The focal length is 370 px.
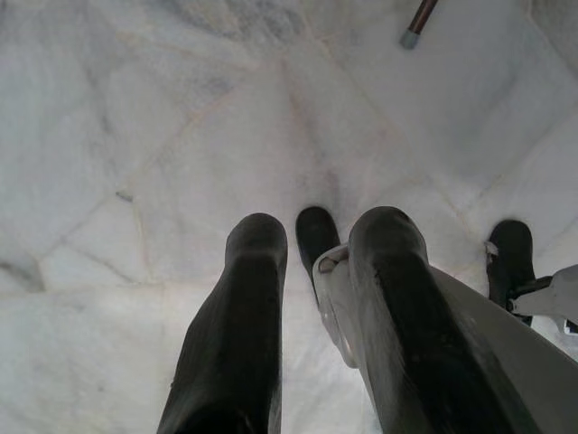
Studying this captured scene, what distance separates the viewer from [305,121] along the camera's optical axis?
0.605m

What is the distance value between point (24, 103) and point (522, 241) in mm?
864

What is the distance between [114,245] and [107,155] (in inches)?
6.04

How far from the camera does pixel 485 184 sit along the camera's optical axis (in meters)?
0.605

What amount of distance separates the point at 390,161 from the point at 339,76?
0.162 m

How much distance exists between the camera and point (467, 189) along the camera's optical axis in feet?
1.987

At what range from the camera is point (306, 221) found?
23.80 inches

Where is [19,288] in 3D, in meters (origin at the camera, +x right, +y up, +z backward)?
(-0.485, -0.128, -0.651)

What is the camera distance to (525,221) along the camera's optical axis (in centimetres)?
60.7

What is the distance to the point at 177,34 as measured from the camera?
1.988ft

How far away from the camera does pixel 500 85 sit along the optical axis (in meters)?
0.597

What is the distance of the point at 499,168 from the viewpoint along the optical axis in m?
0.603

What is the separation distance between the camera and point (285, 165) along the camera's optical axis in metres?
0.610

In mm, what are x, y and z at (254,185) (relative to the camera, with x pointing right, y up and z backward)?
(-63, 52, -615)

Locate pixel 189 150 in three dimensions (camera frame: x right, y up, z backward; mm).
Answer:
(-171, 111, -614)

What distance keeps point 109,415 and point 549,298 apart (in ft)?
2.414

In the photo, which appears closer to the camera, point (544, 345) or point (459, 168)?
point (544, 345)

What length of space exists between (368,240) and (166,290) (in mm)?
612

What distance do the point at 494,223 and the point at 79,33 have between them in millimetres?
767

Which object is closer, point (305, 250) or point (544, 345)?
point (544, 345)
